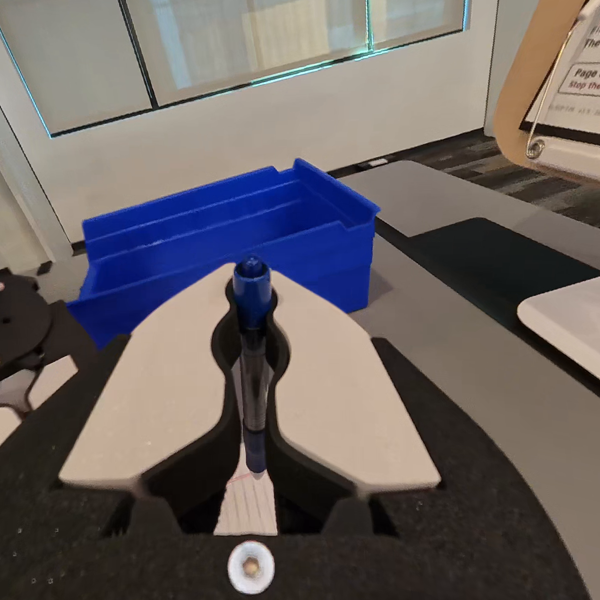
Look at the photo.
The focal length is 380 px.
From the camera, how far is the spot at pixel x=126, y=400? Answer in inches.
2.8 in.
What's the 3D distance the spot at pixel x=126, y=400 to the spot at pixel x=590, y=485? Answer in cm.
25.5 cm.
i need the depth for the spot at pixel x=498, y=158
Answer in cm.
279.8 cm.
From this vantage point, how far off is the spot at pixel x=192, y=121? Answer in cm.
250.0 cm.
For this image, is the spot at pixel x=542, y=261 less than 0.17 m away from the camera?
No.
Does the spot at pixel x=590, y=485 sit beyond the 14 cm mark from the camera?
Yes.
